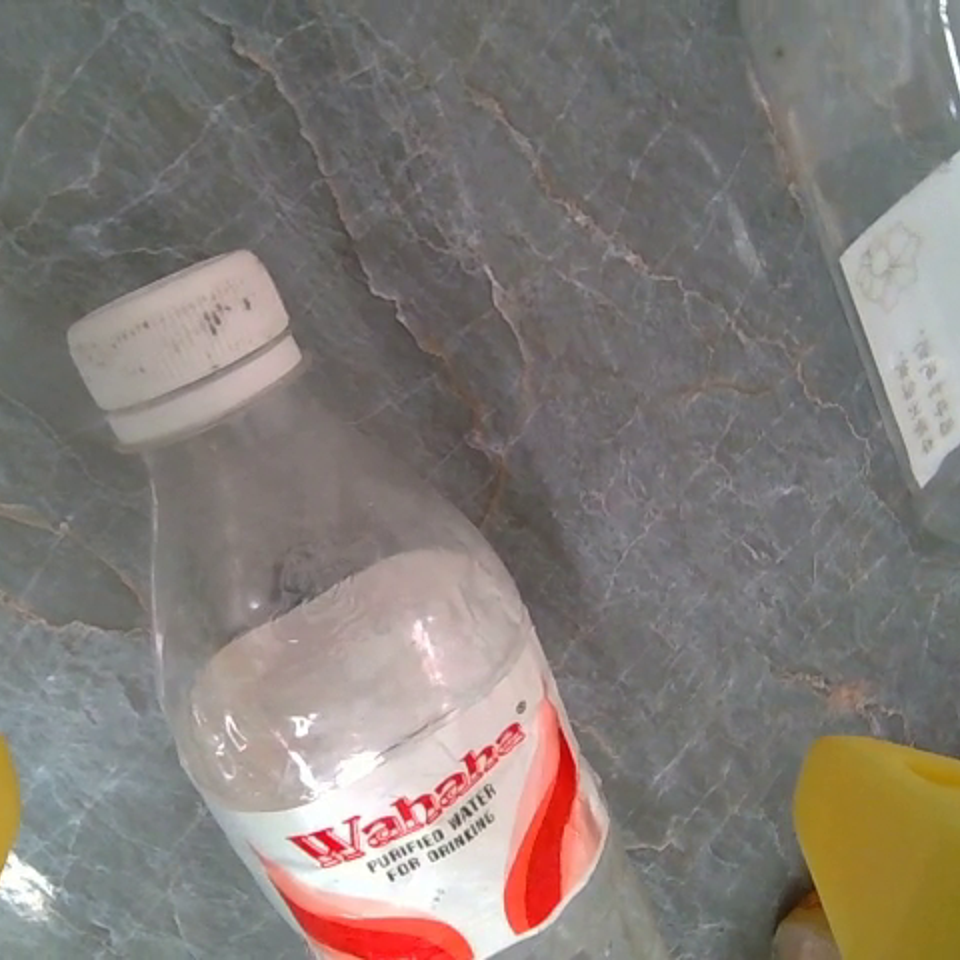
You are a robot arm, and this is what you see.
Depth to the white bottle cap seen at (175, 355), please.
106 millimetres
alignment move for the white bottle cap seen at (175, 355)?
31 millimetres to the left, then 41 millimetres up
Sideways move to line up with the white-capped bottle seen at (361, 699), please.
6 millimetres to the left
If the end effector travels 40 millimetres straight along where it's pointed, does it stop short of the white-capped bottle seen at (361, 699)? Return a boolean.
false
